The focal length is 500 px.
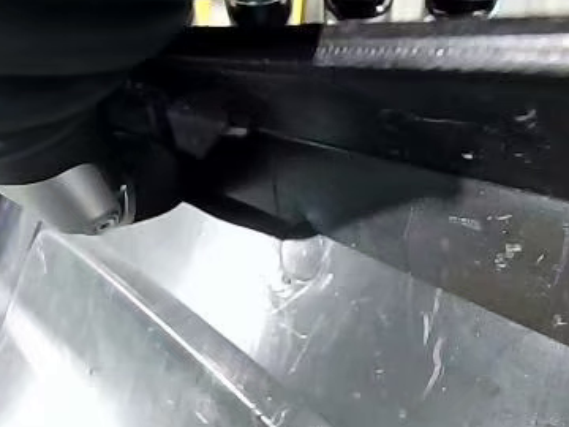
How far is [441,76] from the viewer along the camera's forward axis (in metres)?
0.070

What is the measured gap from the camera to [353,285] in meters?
0.098

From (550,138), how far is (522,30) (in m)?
0.016

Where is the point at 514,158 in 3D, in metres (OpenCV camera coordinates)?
(0.036, -0.008, 0.075)

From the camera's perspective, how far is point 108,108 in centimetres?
10.5

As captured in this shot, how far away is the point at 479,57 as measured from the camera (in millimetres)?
65

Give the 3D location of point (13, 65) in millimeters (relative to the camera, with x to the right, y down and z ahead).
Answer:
(-30, -16, 57)

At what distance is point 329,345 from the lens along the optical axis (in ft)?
0.329

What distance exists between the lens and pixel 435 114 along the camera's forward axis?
0.077 m

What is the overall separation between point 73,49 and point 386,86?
0.143ft

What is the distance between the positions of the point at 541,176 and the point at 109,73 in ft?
0.213

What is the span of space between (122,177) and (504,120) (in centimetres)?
7.4

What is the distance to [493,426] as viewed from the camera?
7.6cm

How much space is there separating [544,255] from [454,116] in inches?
1.03

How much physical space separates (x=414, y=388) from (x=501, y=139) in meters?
0.045

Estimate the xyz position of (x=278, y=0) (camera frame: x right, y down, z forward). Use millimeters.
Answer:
(-1, -48, 113)

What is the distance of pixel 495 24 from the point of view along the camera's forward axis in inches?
2.56

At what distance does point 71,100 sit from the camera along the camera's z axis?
69 millimetres
